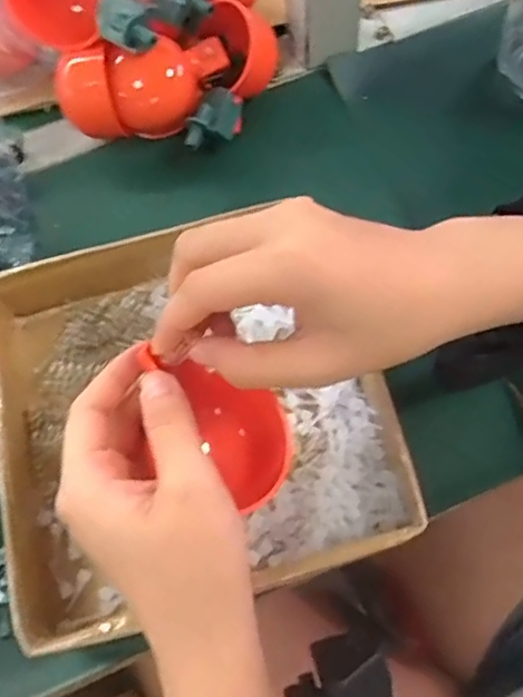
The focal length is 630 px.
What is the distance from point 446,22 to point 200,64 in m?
0.182

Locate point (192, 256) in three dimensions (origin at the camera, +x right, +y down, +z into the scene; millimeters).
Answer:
(-27, -36, 244)

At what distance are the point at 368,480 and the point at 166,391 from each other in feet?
0.407

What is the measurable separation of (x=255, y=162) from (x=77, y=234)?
13.2 centimetres

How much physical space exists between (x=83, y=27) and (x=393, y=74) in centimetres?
21.0

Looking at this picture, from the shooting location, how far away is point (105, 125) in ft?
1.328

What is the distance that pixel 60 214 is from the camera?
42.2 centimetres

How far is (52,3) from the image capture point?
15.11 inches

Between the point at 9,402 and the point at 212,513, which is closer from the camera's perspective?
the point at 212,513

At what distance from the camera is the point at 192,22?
1.325ft

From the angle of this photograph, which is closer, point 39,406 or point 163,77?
point 39,406

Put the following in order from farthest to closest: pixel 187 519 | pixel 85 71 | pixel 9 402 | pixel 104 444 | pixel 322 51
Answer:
pixel 322 51, pixel 85 71, pixel 9 402, pixel 104 444, pixel 187 519

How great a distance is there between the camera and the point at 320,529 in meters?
0.318

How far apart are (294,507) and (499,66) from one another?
321 mm

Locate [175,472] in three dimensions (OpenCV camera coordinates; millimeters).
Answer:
(-32, 46, 242)

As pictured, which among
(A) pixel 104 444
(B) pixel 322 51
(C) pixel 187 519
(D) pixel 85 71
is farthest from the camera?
(B) pixel 322 51

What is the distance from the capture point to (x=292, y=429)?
1.120 ft

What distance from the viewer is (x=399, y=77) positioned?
0.428 metres

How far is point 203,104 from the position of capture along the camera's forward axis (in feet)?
1.333

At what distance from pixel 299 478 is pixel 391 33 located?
333mm

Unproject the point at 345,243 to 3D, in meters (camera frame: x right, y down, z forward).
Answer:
(0.031, -0.039, 0.232)

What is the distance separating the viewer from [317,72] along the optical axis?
17.08 inches

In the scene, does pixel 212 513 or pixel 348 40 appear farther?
pixel 348 40
